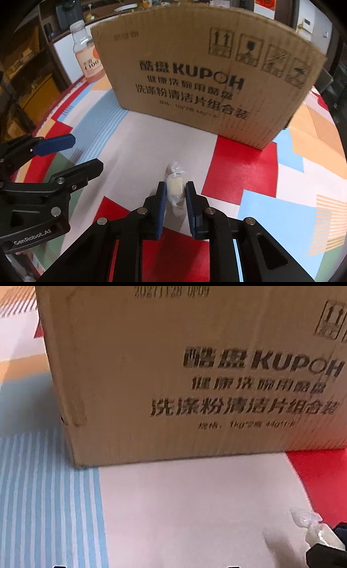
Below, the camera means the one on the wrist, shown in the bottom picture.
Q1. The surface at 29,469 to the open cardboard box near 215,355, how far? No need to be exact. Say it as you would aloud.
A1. one hundred fifty millimetres

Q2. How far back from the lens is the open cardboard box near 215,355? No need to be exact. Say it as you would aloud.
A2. one hundred fifty-seven millimetres

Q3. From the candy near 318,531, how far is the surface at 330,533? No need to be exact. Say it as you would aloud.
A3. eight millimetres

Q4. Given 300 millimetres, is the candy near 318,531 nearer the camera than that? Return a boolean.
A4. true

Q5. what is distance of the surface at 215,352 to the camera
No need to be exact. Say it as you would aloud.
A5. one hundred fifty-six millimetres

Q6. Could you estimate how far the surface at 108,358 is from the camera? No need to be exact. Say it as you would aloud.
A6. one hundred forty-seven millimetres

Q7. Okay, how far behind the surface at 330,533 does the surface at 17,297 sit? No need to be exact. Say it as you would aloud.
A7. three hundred twenty-nine millimetres

